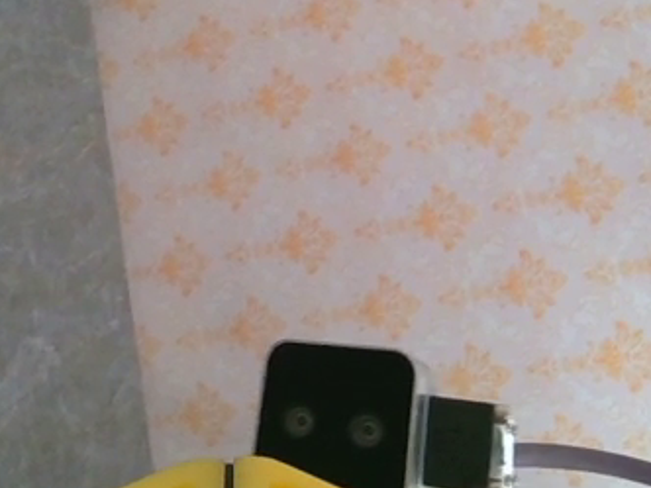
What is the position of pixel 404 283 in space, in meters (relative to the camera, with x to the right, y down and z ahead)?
(0.069, 0.034, 0.708)

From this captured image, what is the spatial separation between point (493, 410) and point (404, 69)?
1.860 ft

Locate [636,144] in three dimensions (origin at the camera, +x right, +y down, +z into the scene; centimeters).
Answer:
(26.1, -8.6, 69.1)

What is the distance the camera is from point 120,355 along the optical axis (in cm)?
63.7

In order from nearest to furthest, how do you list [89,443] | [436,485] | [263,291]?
[436,485] < [89,443] < [263,291]

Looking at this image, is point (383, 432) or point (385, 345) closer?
point (383, 432)

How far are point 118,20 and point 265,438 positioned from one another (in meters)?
0.666

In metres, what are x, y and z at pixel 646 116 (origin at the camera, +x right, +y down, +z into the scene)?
(0.269, -0.109, 0.692)

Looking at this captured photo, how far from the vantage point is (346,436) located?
194 millimetres

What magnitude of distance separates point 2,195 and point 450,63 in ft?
1.376

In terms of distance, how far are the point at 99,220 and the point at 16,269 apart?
0.508 feet

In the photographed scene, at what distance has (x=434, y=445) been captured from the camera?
19.4cm

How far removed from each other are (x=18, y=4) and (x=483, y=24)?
40.8 centimetres

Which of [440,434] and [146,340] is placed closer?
[440,434]

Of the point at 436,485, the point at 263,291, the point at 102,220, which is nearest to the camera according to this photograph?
the point at 436,485

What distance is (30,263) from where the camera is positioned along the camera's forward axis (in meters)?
0.513

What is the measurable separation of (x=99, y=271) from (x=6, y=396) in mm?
184

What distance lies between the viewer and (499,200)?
703 millimetres

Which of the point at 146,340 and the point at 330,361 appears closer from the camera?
the point at 330,361

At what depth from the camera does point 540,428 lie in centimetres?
68.1

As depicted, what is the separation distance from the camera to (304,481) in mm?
85

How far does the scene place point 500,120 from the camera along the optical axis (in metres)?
0.708

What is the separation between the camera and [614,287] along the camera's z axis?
0.684 m
